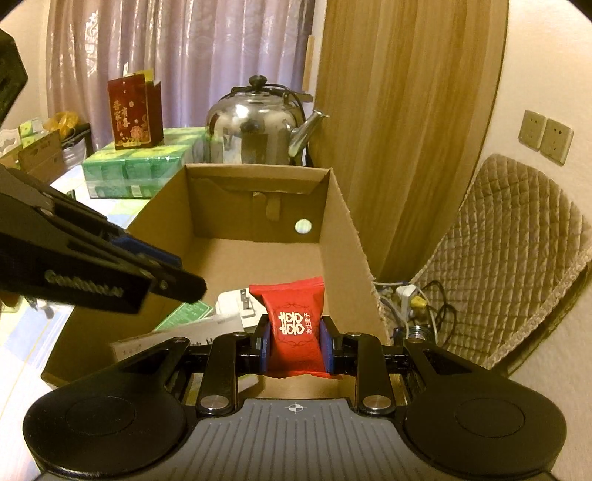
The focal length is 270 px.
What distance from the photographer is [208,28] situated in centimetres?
105.2

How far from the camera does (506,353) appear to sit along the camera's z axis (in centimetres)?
40.4

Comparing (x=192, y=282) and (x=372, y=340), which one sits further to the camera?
(x=192, y=282)

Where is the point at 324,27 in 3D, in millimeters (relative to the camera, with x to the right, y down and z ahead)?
(68, -528, 478)

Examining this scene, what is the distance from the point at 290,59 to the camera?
45.33 inches

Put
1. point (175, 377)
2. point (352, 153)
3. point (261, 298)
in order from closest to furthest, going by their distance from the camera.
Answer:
point (175, 377) → point (261, 298) → point (352, 153)

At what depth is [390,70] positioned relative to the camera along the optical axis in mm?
533

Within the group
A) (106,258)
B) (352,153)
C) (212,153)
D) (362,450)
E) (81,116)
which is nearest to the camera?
(362,450)

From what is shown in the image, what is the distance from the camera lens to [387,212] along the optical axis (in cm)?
78.7

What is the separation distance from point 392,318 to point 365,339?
2.289 feet

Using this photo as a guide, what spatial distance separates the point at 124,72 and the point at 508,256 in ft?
3.074

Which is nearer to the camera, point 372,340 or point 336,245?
point 372,340

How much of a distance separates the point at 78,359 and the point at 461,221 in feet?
2.631

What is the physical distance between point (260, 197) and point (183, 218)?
117 mm

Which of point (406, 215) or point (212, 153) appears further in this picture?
point (406, 215)

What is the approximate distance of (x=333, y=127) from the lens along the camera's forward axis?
2.086 feet

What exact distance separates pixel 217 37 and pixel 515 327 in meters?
1.697

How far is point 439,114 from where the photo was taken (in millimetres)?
592

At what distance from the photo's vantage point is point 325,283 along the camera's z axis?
379mm

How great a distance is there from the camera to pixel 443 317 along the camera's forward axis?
66.8cm

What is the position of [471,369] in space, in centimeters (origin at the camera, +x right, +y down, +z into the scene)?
(5.0, 3.2, 6.2)

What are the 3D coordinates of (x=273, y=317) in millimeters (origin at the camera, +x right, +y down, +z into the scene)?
(-11, 30, 136)

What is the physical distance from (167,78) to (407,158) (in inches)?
52.84
